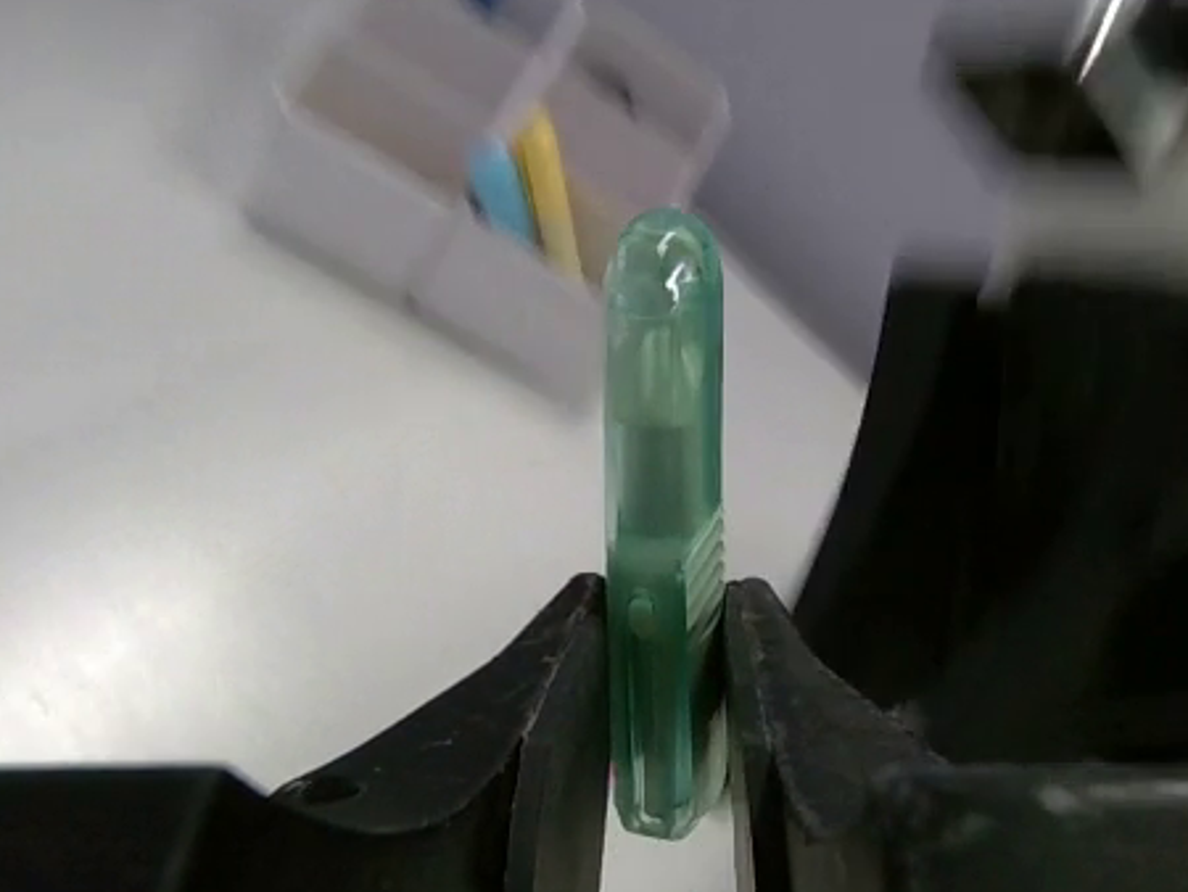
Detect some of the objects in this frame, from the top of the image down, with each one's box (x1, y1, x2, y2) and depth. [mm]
1. yellow marker: [515, 108, 583, 280], 484 mm
2. light blue marker: [467, 140, 539, 248], 491 mm

